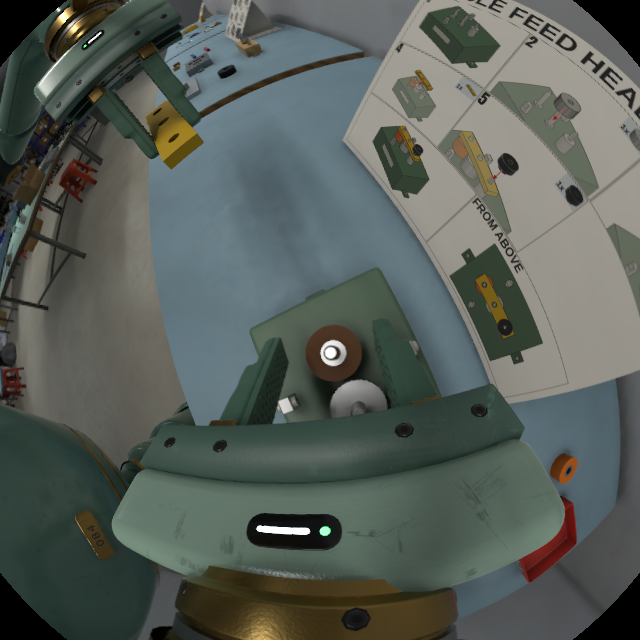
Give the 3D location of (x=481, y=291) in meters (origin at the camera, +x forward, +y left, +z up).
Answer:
(0.213, -0.165, 0.029)

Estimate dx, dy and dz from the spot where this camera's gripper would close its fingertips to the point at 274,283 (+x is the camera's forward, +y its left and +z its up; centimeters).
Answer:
(13.9, 6.0, 5.8)

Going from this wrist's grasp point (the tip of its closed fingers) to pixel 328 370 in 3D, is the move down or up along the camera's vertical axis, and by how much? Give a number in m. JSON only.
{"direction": "down", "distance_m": 0.021}

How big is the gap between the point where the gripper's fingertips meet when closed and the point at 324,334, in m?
0.022

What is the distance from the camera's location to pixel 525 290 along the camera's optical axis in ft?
0.553

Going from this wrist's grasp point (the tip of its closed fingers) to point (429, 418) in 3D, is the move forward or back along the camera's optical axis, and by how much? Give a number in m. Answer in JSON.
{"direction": "back", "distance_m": 0.098}

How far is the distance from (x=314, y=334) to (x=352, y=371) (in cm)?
3.8

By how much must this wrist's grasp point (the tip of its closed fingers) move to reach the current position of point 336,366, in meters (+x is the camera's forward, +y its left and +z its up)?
(0.017, -0.006, -0.018)

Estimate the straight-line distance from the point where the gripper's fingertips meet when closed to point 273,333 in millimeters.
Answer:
73

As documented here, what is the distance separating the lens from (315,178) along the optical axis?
1.003ft

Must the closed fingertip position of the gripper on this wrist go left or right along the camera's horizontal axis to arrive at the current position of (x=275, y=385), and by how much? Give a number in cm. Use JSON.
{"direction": "left", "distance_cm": 2.9}

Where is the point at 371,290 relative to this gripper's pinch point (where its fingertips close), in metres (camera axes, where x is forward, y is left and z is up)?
(0.048, -0.037, 0.039)

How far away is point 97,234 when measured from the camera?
1.569 meters

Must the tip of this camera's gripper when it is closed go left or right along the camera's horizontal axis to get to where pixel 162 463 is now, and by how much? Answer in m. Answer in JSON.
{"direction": "left", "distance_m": 0.053}

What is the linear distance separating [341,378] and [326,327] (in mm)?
38

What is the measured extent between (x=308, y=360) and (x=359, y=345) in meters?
0.038

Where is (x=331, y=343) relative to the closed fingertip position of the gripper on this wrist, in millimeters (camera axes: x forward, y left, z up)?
(20, -3, -2)

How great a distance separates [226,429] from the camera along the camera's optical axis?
0.217 ft

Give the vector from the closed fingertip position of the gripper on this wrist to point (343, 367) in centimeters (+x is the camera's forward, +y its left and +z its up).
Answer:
(1.6, -1.1, -1.9)

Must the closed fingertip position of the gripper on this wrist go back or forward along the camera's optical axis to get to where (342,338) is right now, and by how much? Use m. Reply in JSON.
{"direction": "forward", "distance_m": 0.020}
